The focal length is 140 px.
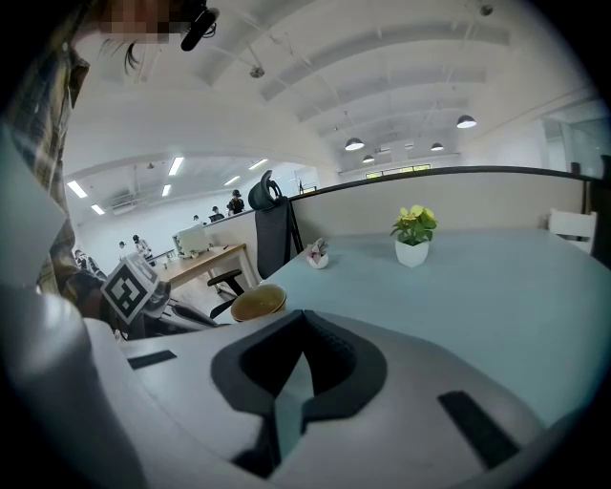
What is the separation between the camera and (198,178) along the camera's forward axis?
386.3 cm

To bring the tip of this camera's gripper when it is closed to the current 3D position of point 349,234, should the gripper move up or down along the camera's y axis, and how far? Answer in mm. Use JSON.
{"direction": "up", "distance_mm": 86}

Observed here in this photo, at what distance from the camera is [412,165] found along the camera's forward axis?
4.250 m

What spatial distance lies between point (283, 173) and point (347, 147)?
252.2 cm

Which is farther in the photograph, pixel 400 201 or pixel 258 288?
pixel 400 201

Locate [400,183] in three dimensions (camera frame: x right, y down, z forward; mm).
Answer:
(392, -238, 516)

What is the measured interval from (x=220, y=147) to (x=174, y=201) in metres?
3.052

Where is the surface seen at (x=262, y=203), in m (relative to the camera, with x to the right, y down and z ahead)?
(-0.241, -0.201, 0.750)

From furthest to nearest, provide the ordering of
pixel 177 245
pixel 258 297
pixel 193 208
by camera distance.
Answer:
pixel 193 208
pixel 177 245
pixel 258 297

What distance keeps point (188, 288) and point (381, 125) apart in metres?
6.784

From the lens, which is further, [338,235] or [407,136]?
[407,136]

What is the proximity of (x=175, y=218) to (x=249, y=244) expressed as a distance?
4452mm

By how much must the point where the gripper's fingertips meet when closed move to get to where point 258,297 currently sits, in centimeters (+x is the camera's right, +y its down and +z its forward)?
(-10.6, 8.0, 21.0)

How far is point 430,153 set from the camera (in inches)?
145.44

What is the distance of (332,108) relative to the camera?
124.02 inches

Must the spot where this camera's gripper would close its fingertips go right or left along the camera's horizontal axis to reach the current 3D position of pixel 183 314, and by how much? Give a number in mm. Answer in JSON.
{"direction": "left", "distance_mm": 201}

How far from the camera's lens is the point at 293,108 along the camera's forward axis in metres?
3.125

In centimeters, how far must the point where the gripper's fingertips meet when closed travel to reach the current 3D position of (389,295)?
25.3

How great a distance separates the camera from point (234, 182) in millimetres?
4826

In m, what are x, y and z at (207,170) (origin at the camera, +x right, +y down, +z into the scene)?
(-3.300, -2.354, 3.979)

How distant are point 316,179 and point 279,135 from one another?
2.098 m

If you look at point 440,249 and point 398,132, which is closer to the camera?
point 440,249

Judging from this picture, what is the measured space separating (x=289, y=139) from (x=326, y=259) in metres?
4.326

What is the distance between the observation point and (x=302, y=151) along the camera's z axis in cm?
407.6

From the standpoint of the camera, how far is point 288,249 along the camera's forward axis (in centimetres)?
59.9

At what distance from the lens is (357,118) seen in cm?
350.9

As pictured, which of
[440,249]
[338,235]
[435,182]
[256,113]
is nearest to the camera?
[440,249]
